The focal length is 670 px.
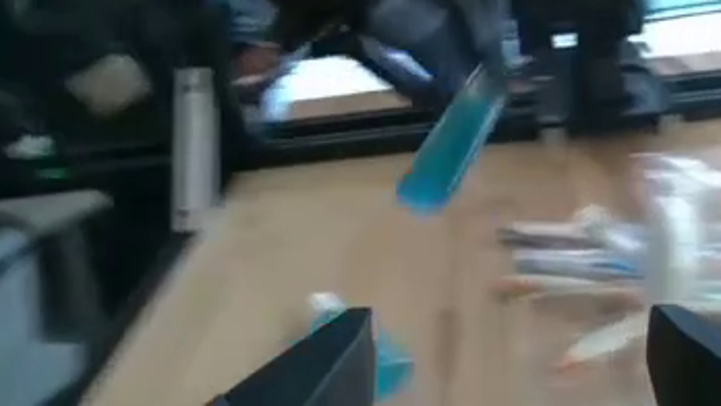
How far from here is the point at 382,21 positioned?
31.8 cm

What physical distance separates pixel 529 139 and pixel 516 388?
31.4cm

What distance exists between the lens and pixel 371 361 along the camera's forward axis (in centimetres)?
10.2

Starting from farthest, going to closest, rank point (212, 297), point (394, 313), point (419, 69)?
point (212, 297)
point (394, 313)
point (419, 69)

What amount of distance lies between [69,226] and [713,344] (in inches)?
29.36

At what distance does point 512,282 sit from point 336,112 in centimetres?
36.8

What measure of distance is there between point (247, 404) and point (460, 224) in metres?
0.443

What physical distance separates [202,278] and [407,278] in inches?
6.24

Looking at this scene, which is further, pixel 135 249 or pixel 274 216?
pixel 135 249

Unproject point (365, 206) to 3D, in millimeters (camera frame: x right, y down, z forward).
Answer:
(7, 3, 564)

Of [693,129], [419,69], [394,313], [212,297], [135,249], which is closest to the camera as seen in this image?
[419,69]

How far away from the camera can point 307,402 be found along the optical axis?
0.072 meters

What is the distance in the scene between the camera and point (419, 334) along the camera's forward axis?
40.8cm

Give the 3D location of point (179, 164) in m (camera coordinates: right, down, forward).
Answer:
(-0.155, -0.033, 0.612)

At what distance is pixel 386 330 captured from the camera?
1.374ft

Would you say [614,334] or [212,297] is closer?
[614,334]

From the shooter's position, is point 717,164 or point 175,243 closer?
point 717,164

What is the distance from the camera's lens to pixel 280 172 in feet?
2.153

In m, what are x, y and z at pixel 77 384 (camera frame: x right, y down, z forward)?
(-0.173, 0.113, 0.440)

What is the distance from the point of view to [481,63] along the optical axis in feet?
1.075

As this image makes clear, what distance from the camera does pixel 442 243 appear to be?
0.489 meters

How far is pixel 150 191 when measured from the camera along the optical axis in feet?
2.358

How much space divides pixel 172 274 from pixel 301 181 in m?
0.150
